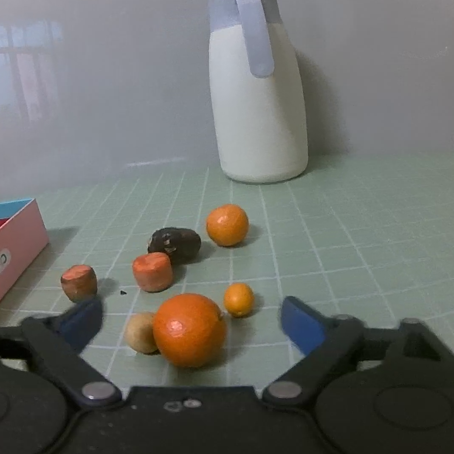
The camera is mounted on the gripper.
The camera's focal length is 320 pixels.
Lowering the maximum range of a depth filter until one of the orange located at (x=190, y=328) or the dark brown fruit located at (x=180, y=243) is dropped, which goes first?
the dark brown fruit

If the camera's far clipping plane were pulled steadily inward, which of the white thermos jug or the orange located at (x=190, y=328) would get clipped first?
the white thermos jug

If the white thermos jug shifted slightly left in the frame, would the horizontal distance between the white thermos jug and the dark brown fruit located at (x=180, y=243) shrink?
yes

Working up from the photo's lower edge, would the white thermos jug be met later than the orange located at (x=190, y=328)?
yes

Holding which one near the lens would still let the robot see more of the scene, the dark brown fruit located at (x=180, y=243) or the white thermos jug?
the dark brown fruit

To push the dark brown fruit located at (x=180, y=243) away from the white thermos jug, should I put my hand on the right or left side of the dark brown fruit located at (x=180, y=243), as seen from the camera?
right

